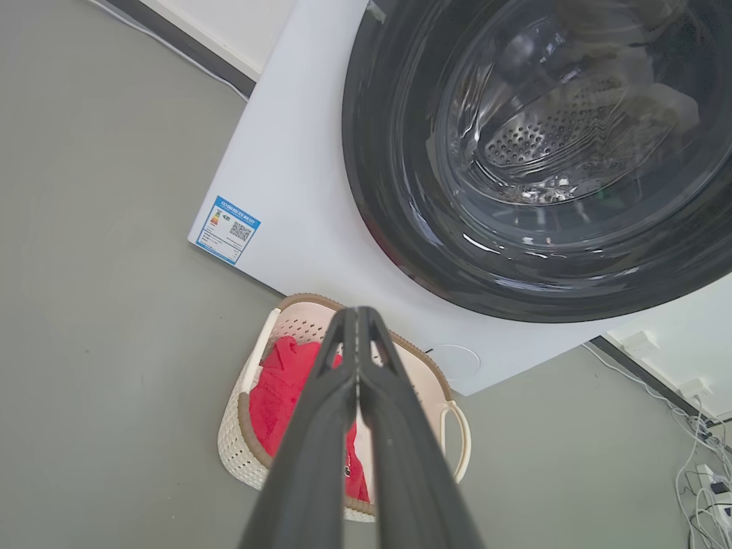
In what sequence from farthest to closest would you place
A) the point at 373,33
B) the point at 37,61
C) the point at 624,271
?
the point at 37,61
the point at 624,271
the point at 373,33

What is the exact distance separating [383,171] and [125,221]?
1.378ft

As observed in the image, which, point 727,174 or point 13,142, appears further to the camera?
point 13,142

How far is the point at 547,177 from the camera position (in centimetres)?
44.1

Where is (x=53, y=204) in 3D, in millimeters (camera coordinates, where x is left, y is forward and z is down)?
(449, 507, -100)

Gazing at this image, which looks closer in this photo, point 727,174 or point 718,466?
point 727,174

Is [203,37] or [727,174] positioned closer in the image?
[727,174]

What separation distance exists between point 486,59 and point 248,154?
28.8 cm

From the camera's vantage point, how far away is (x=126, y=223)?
1.828 feet

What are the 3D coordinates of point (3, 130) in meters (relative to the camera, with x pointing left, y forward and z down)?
(0.551, 0.521, -0.219)

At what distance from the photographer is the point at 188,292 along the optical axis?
0.553 metres

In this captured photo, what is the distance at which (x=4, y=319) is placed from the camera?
404mm

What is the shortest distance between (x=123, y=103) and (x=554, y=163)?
0.774 metres

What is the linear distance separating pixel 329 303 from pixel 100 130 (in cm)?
52.8

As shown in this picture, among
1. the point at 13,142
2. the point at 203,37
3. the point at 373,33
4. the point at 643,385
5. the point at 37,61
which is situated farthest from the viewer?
the point at 643,385

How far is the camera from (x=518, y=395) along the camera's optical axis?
903 mm

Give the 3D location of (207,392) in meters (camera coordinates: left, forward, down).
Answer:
(0.213, 0.491, 0.157)

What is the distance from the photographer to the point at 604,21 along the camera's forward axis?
32.8 cm

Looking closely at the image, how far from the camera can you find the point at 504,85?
38.0 cm

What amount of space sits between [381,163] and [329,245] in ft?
0.542

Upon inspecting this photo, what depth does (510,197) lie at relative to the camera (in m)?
0.459

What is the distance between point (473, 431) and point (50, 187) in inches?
32.82

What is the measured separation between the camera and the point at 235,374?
528 millimetres
